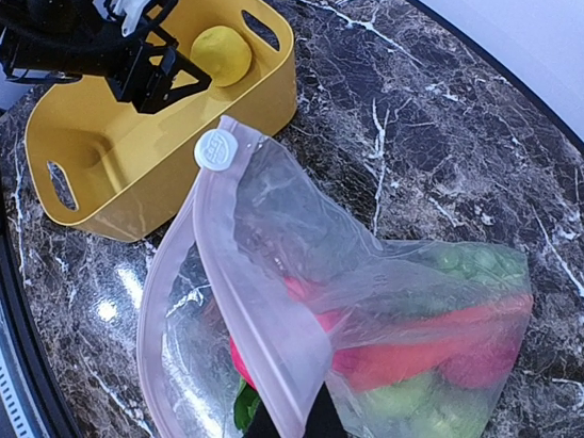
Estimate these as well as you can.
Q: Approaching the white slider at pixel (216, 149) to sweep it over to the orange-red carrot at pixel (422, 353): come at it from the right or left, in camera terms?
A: left
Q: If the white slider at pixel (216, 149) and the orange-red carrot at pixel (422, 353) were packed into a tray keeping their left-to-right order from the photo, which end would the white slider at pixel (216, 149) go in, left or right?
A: left
